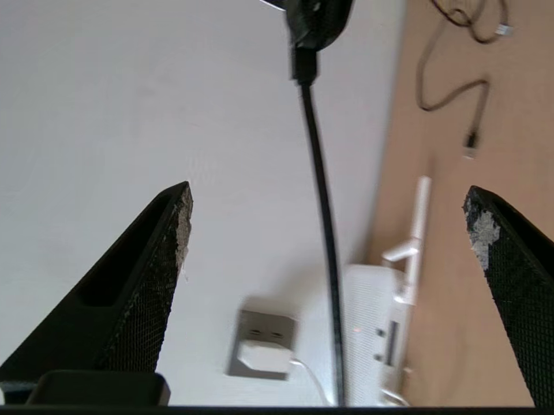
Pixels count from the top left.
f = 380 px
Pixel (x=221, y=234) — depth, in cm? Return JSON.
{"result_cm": 51.4}

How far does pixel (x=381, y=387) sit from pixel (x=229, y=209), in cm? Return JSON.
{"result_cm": 30.0}

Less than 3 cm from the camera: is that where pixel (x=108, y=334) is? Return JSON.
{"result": false}

